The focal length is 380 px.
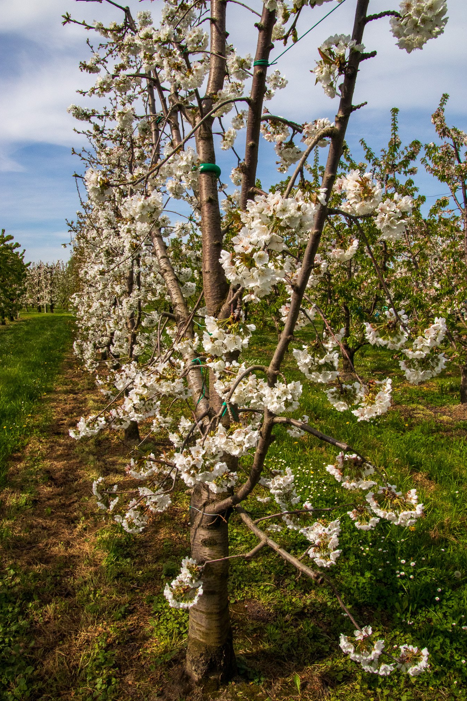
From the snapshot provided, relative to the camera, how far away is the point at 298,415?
6108 mm

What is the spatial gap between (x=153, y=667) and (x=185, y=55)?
4055 mm

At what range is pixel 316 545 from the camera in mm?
2062

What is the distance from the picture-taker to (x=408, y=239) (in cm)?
796

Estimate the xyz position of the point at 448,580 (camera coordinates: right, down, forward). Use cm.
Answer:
(170, 182, 302)

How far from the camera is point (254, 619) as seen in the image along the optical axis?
2833 millimetres

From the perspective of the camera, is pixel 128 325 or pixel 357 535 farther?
pixel 128 325

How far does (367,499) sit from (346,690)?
136 centimetres

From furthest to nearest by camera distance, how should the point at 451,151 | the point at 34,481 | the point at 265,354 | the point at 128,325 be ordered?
1. the point at 265,354
2. the point at 451,151
3. the point at 128,325
4. the point at 34,481

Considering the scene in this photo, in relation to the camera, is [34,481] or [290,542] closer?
[290,542]

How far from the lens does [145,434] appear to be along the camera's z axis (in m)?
6.28

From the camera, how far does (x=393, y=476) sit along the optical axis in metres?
4.27

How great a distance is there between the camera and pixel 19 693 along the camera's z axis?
7.57ft

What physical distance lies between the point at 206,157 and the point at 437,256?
7199 mm

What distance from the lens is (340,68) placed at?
4.25 ft

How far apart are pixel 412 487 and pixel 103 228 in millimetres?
6462

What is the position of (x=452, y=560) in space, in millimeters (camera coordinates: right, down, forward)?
(1808, 1739, 3160)

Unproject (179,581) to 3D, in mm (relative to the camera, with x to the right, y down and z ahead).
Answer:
(-312, 1328, 2207)

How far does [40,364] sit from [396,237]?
10.6m

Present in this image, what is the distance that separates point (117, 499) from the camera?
2.69 meters

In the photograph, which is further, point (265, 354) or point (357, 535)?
point (265, 354)

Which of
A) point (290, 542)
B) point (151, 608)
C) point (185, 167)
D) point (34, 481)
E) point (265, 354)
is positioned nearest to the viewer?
point (185, 167)

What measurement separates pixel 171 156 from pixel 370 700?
3.20m
